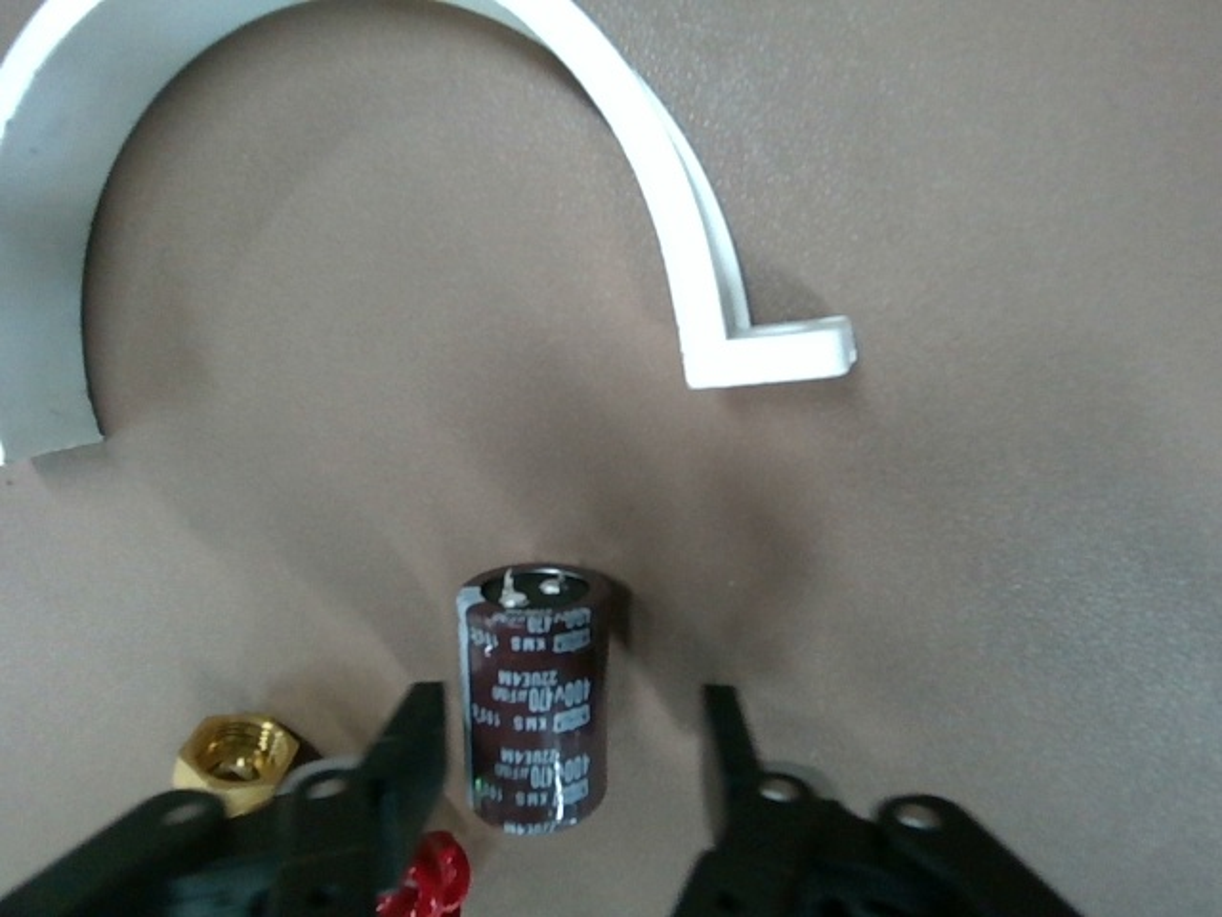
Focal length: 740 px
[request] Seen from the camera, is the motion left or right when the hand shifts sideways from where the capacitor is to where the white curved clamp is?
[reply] Left.
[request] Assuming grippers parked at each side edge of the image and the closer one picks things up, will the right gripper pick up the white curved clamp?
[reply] No.
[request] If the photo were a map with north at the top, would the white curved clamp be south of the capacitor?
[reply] No.
